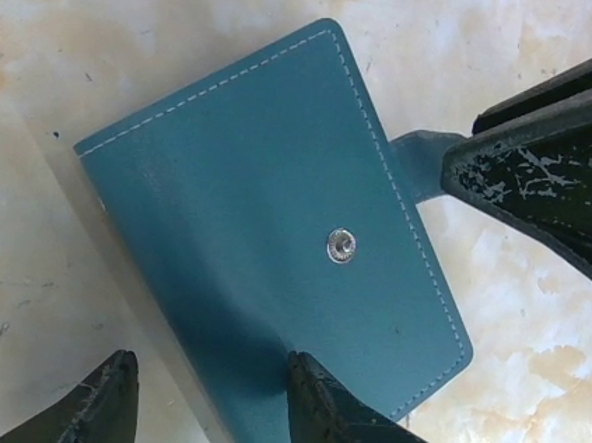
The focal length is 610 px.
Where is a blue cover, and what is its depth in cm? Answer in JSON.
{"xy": [247, 166], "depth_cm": 14.4}
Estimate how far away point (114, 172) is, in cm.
13.6
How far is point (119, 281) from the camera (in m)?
0.15
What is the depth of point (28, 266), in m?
0.14
